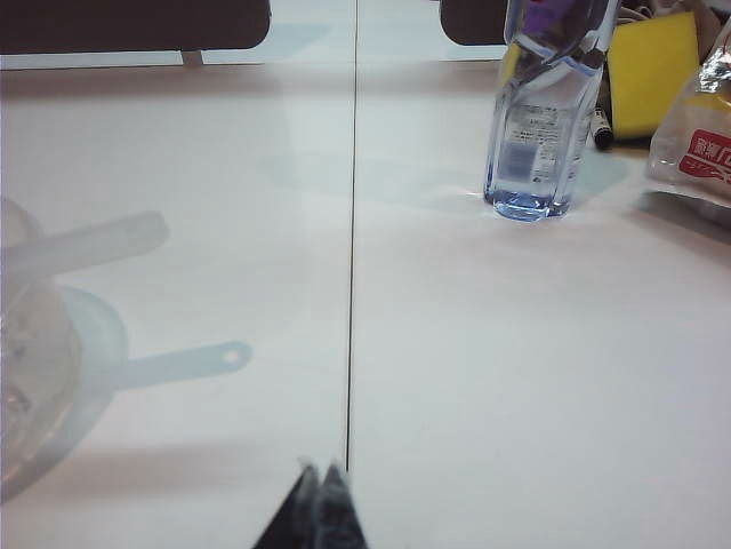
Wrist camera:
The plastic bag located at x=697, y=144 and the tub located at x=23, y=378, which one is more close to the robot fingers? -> tub
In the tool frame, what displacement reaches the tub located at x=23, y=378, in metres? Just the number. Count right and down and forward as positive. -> (-0.163, 0.094, 0.123)
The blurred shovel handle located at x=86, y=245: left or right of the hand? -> left
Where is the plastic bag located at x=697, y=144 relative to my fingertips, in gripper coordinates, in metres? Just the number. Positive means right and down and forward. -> (0.216, 0.025, 0.278)
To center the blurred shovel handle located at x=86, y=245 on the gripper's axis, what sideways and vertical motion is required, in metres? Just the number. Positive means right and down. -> (-0.187, 0.085)
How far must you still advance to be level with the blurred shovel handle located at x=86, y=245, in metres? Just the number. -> 0.241
